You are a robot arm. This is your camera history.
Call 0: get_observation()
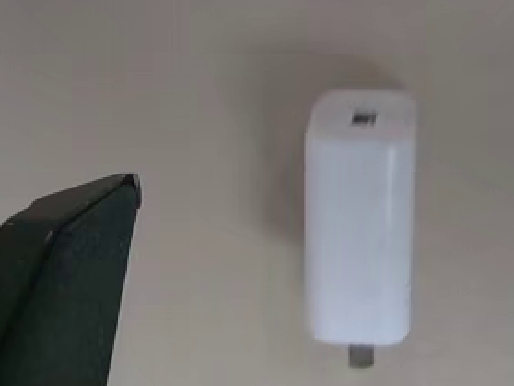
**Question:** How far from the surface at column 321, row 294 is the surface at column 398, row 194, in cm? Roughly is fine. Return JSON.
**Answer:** {"result_cm": 3}

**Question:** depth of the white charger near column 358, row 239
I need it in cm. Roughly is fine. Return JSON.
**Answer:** {"result_cm": 16}

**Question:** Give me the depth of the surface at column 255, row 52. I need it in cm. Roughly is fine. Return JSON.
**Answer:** {"result_cm": 17}

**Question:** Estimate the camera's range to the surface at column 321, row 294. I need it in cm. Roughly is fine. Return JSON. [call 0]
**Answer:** {"result_cm": 16}

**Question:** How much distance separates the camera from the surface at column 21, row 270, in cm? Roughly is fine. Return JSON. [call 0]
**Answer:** {"result_cm": 7}

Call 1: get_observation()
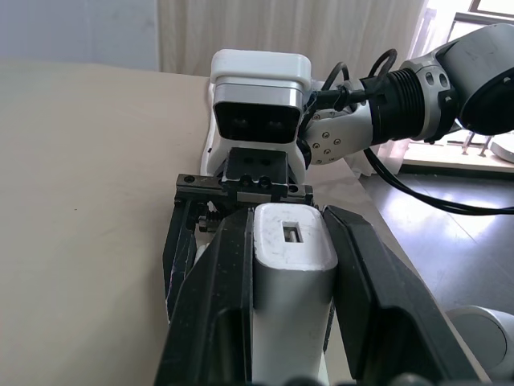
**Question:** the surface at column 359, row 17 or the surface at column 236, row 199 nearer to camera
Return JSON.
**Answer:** {"result": "surface at column 236, row 199"}

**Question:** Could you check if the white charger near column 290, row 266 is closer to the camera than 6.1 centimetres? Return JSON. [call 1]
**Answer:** {"result": false}

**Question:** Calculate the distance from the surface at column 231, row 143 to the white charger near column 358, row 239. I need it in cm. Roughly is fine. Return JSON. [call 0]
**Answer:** {"result_cm": 4}

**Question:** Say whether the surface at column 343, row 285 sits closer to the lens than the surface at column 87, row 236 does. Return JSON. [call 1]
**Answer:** {"result": true}

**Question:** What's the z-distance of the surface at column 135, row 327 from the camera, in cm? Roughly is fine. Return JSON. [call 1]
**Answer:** {"result_cm": 16}

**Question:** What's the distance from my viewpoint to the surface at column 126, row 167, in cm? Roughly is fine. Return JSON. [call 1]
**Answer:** {"result_cm": 29}

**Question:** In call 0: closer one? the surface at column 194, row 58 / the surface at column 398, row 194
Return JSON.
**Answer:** {"result": "surface at column 398, row 194"}

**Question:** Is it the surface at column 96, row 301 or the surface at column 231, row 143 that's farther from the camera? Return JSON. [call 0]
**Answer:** {"result": "surface at column 231, row 143"}

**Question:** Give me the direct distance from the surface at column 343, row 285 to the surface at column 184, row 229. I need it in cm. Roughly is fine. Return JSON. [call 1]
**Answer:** {"result_cm": 11}

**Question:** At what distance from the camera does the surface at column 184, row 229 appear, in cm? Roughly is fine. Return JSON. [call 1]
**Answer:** {"result_cm": 16}

